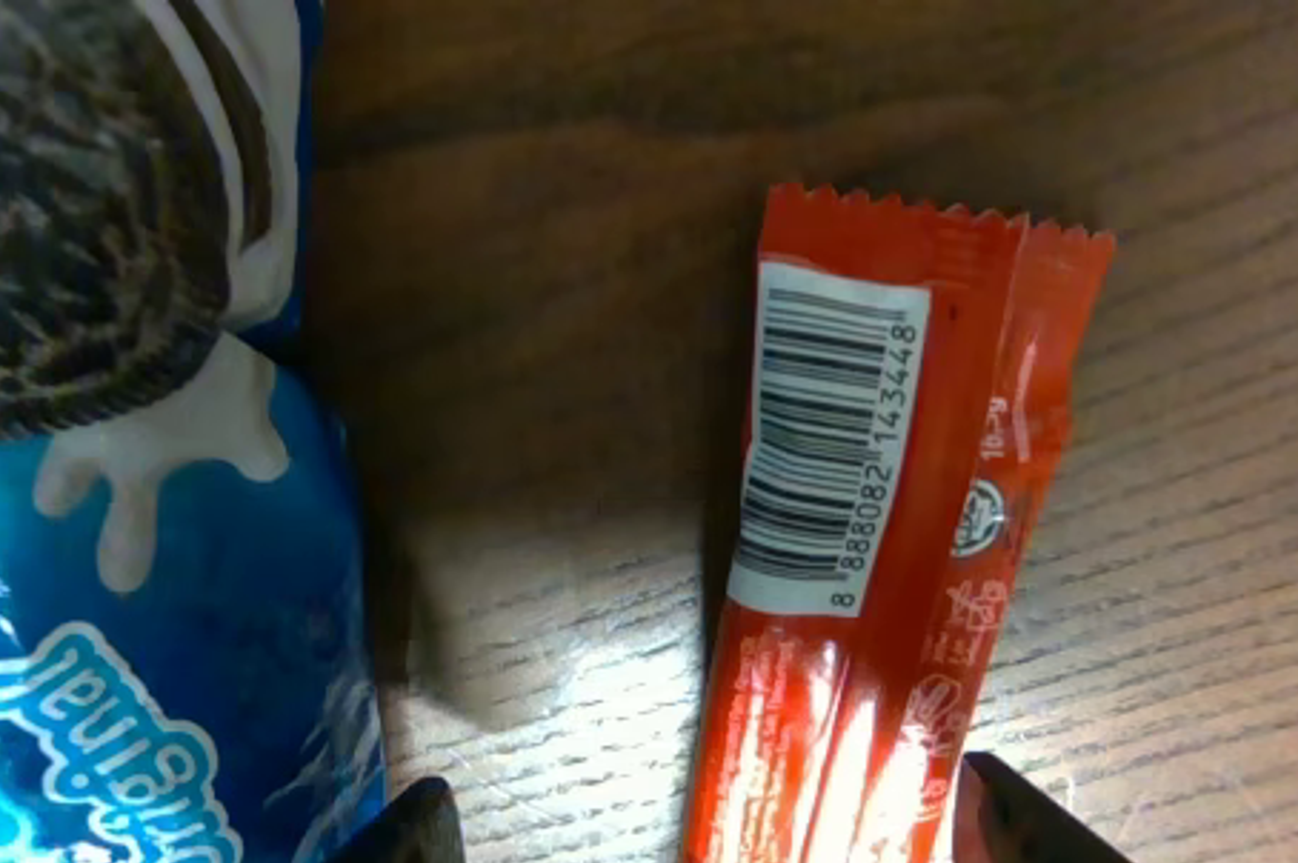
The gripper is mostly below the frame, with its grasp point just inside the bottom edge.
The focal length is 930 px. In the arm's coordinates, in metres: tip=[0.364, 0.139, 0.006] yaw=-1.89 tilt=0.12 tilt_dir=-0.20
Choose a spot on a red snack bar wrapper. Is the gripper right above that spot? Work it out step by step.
Red snack bar wrapper: at (927, 301)
Going straight down, the gripper lands at: (686, 786)
Offset right in the picture ≈ 0.022 m
Offset up in the picture ≈ 0.054 m
Picture right, in the arm's axes = (cos(yaw), sin(yaw)) = (cos(-1.89), sin(-1.89)) = (-0.314, -0.949)
Picture up, in the arm's axes = (-sin(yaw), cos(yaw)) = (0.949, -0.314)
Move = offset right · picture right + offset up · picture up = 0.022 · (-0.314, -0.949) + 0.054 · (0.949, -0.314) = (0.044, -0.038) m
Target = tip + move = (0.364, 0.139) + (0.044, -0.038) = (0.408, 0.101) m
Distance to move = √(0.044² + (-0.038)²) = 0.058 m
Lined up (within 0.02 m)? 0.058 ≥ 0.02, so no
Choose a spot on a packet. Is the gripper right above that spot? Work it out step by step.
Packet: at (75, 672)
Going straight down, the gripper lands at: (686, 786)
Offset right in the picture ≈ -0.045 m
Offset up in the picture ≈ 0.029 m
Picture right, in the arm's axes = (cos(yaw), sin(yaw)) = (cos(-1.89), sin(-1.89)) = (-0.314, -0.949)
Picture up, in the arm's axes = (-sin(yaw), cos(yaw)) = (0.949, -0.314)
Move = offset right · picture right + offset up · picture up = -0.045 · (-0.314, -0.949) + 0.029 · (0.949, -0.314) = (0.042, 0.034) m
Target = tip + move = (0.364, 0.139) + (0.042, 0.034) = (0.406, 0.173) m
Distance to move = √(0.042² + 0.034²) = 0.054 m
Lined up (within 0.02 m)? 0.054 ≥ 0.02, so no
